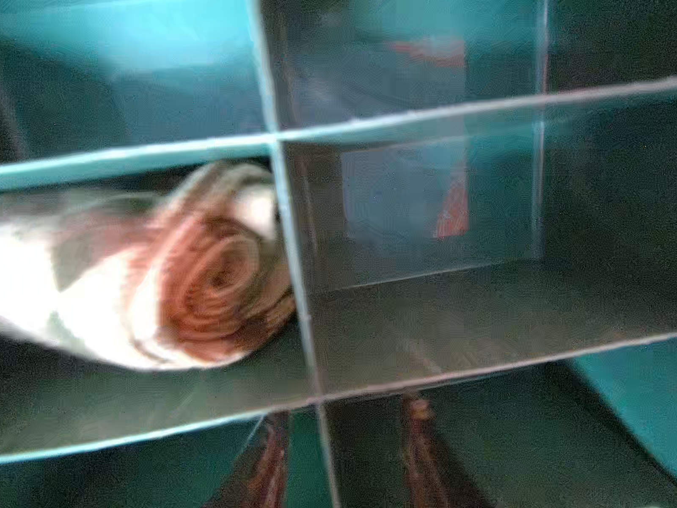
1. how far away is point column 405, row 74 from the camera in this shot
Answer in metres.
I'd say 0.118m.
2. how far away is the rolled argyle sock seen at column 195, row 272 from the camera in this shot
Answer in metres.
I'd say 0.073m.
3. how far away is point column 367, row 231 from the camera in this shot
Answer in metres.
I'd say 0.133m.
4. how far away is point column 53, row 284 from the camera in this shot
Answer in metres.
I'd say 0.071m.
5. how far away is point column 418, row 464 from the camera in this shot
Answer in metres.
I'd say 0.075m.
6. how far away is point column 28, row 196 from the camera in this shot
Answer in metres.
I'd say 0.081m.
